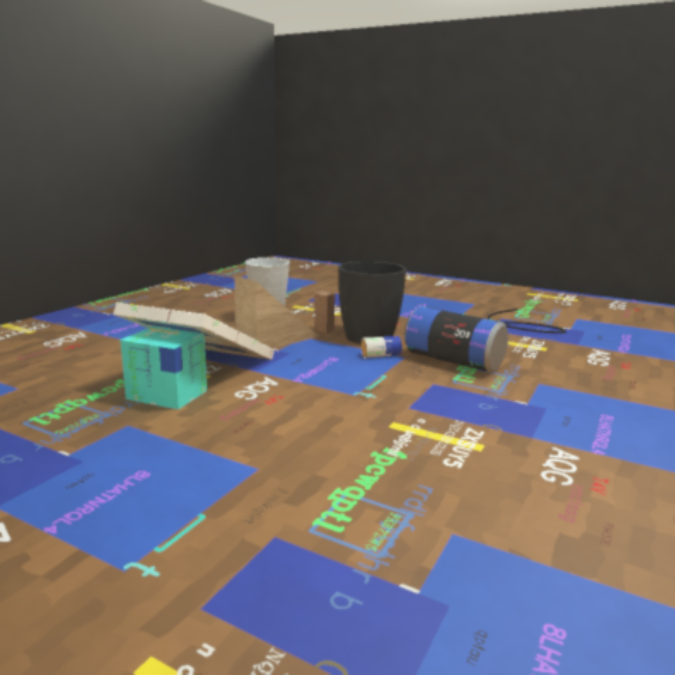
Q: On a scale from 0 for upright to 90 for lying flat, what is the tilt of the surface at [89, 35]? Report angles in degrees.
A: about 0 degrees
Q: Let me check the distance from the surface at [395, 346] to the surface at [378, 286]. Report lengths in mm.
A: about 87 mm
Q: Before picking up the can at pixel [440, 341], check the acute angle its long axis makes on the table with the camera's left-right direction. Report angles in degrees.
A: about 38 degrees
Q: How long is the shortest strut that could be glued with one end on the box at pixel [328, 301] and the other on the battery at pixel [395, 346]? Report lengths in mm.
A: about 101 mm
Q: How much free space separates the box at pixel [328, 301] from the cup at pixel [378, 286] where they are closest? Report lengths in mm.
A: about 14 mm
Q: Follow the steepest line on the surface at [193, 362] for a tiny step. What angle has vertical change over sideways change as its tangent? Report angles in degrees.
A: about 90 degrees
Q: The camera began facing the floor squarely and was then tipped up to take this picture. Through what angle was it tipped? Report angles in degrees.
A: about 72 degrees
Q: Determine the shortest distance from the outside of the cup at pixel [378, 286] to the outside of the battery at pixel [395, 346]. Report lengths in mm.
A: about 27 mm
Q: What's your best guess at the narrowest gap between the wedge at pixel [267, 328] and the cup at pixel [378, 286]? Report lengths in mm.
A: about 39 mm
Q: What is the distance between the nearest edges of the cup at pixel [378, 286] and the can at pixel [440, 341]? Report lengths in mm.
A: about 36 mm
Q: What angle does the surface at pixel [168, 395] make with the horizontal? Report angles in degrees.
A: about 90 degrees
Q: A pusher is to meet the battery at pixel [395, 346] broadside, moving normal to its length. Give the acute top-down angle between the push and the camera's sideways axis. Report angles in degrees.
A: about 74 degrees
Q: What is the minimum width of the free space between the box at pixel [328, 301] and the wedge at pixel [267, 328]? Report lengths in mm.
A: about 13 mm
